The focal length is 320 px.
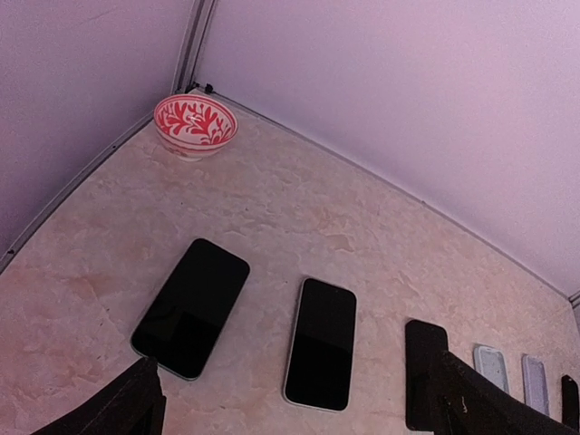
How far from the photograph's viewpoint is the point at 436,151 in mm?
549

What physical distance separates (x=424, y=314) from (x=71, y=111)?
533 millimetres

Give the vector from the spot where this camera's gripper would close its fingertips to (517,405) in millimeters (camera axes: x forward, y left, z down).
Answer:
(-40, -53, -5)

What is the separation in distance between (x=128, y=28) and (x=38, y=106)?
15.8 cm

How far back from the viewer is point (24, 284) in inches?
9.16

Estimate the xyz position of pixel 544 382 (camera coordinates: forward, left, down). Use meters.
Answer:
(0.407, -0.472, 0.307)

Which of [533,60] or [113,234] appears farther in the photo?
[533,60]

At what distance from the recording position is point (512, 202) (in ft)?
1.860

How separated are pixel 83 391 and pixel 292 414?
19.2 centimetres

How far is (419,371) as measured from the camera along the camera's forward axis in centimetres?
33.9

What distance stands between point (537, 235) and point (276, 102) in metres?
0.658

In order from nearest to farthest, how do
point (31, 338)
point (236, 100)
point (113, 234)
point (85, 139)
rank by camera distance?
point (31, 338) → point (113, 234) → point (85, 139) → point (236, 100)

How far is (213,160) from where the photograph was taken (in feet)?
1.448

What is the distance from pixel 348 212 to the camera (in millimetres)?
484

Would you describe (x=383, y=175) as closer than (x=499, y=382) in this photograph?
No

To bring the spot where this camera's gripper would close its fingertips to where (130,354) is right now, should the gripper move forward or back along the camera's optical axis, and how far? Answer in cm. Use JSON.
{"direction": "forward", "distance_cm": 15.0}

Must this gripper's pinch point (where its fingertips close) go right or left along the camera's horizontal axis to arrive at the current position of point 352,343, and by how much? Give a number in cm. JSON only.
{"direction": "right", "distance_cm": 6.6}

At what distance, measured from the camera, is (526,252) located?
0.638 meters

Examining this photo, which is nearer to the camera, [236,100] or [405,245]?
[405,245]

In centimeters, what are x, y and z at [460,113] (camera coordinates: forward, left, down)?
(48.5, -29.7, -18.2)

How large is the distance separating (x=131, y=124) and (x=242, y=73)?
8.63 inches

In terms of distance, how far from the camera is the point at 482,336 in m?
0.429

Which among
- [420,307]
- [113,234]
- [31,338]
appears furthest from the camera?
[420,307]

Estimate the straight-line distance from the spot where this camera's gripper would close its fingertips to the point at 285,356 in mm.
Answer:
228

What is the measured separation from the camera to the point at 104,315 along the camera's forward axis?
255 mm

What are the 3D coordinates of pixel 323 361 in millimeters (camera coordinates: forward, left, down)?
(307, -34, 147)

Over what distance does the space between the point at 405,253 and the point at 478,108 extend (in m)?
0.287
